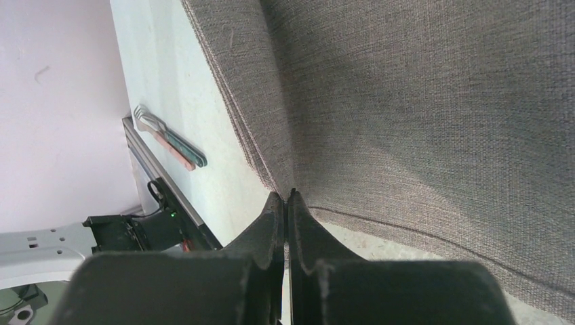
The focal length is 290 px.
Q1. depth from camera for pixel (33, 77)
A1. That's 20.1 inches.

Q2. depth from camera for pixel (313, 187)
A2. That's 8.1 inches.

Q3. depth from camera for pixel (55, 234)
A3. That's 14.5 inches.

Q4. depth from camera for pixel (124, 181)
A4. That's 29.4 inches.

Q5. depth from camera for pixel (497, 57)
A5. That's 4.1 inches.

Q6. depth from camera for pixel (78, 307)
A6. That's 1.2 inches.

